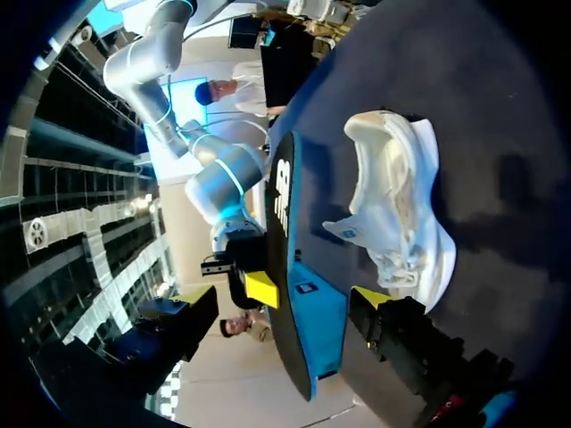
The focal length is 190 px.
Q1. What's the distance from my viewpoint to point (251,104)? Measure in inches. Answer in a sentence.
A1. That's 46.4 in.

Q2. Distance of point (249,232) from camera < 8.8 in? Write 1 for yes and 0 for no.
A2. 0

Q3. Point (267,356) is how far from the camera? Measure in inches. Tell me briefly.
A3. Roughly 67.6 in from the viewpoint.

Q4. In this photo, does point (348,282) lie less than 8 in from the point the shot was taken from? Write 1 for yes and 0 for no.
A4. 0

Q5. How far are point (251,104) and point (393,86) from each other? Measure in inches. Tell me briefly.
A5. approx 47.7 in

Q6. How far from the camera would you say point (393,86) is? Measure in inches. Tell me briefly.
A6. About 8.6 in.

